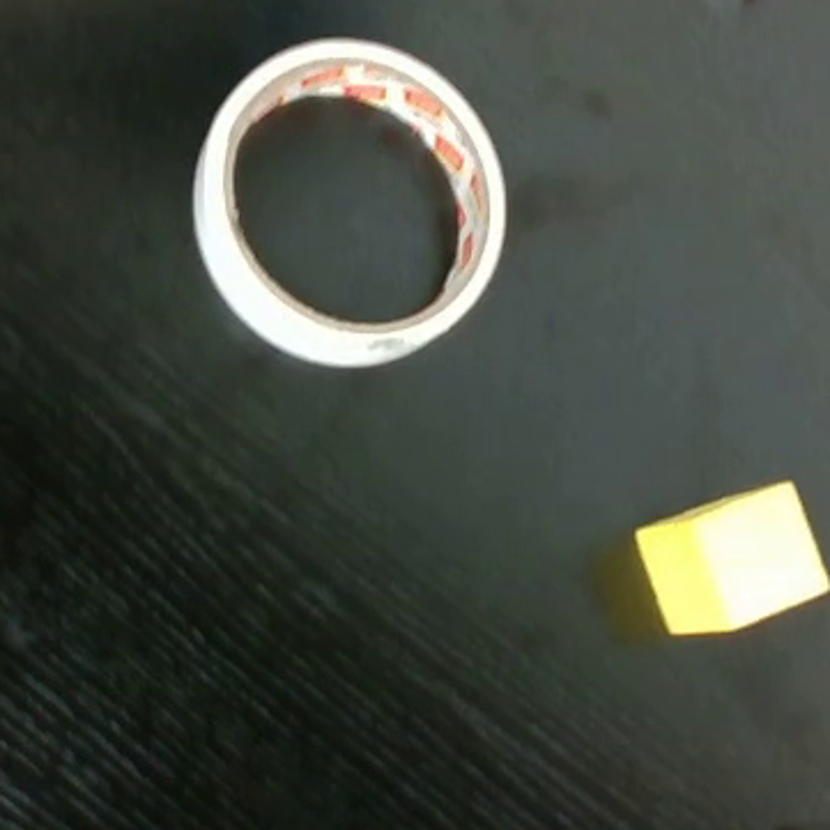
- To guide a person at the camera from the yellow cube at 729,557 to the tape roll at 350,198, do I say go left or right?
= left
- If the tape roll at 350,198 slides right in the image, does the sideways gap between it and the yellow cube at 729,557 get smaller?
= yes
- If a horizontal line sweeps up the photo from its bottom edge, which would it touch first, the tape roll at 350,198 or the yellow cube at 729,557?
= the yellow cube
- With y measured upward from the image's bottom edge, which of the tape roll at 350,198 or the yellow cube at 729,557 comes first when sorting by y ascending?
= the yellow cube
